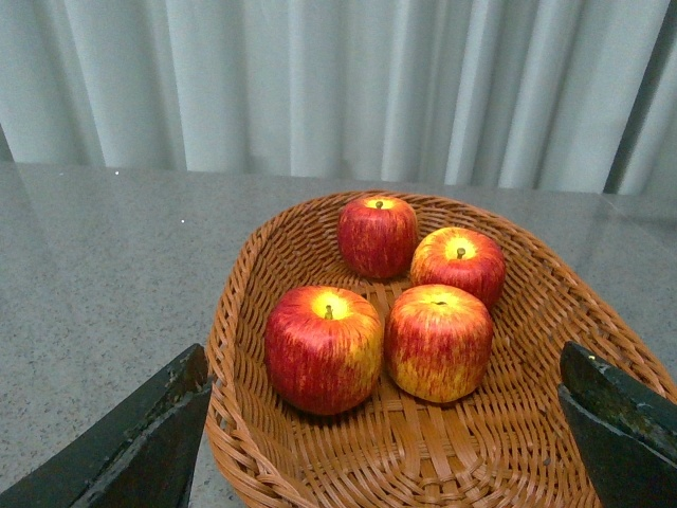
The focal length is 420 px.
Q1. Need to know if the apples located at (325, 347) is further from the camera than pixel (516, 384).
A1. no

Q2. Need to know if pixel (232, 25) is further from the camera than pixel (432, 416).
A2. yes

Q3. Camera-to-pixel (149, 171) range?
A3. 66.3 centimetres

